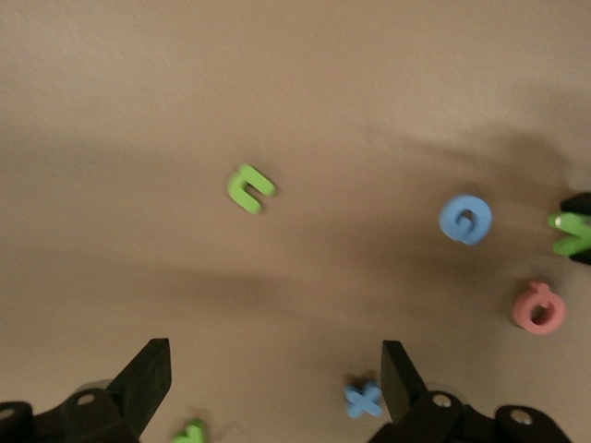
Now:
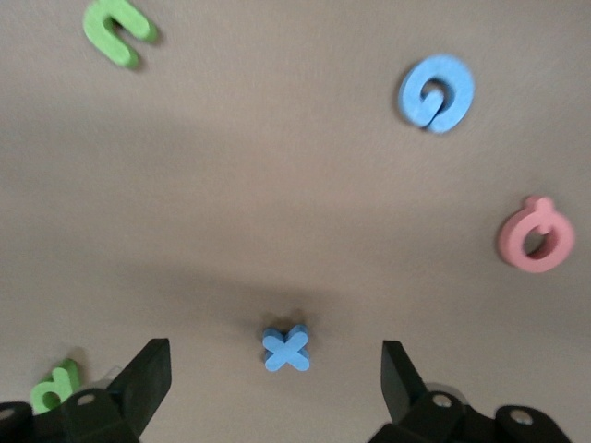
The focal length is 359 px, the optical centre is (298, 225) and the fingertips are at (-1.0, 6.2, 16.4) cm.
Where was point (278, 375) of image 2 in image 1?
[358, 421]
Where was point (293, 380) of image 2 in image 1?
[367, 423]
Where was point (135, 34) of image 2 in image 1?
[262, 192]
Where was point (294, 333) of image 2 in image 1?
[368, 387]
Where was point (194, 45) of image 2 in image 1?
[301, 195]
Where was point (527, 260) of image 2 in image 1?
[533, 325]
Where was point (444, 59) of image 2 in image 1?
[471, 199]
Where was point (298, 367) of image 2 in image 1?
[373, 414]
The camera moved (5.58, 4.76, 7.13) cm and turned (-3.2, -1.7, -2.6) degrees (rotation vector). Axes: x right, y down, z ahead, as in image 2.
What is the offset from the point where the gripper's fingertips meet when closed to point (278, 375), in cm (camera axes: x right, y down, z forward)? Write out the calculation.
In image 1: (358, 421)
Lens distortion: small
Without the rotation = (358, 421) rotated by (3.2, 1.7, 2.6) degrees = (359, 399)
Disparity in x = 359 - 278 = 81 px
Pixels from centre = 359 - 298 = 61 px
Depth = (focal length * move right - pixels from centre * move ahead) / disparity = (359 * 5.58 - 61 * 7.13) / 81 = (2003.22 - 434.93) / 81 = 1568.29 / 81 = 19.4 cm
Right of the camera = (x - centre x) * depth / focal length = (278 - 298) * 19.4 / 359 = -1.1 cm
Down from the camera = (y - centre y) * depth / focal length = (375 - 225) * 19.4 / 359 = 8.1 cm
From the fingertips = (right, down, depth) - fingertips = (-1.1, 8.1, 19.4) - (-1.0, 6.2, 16.4) = (-0.1, 1.9, 3.0) cm
Between the fingers? no
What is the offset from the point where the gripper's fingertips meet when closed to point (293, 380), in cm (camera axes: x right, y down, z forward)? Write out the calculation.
In image 1: (367, 423)
Lens distortion: small
Without the rotation = (367, 423) rotated by (3.2, 1.7, 2.6) degrees = (368, 402)
Disparity in x = 368 - 293 = 75 px
Pixels from centre = 368 - 298 = 70 px
Depth = (focal length * move right - pixels from centre * move ahead) / disparity = (359 * 5.58 - 70 * 7.13) / 75 = (2003.22 - 499.1) / 75 = 1504.12 / 75 = 20.1 cm
Right of the camera = (x - centre x) * depth / focal length = (293 - 298) * 20.1 / 359 = -0.3 cm
Down from the camera = (y - centre y) * depth / focal length = (380 - 225) * 20.1 / 359 = 8.7 cm
From the fingertips = (right, down, depth) - fingertips = (-0.3, 8.7, 20.1) - (-1.0, 6.2, 16.4) = (0.7, 2.5, 3.7) cm
Between the fingers? no
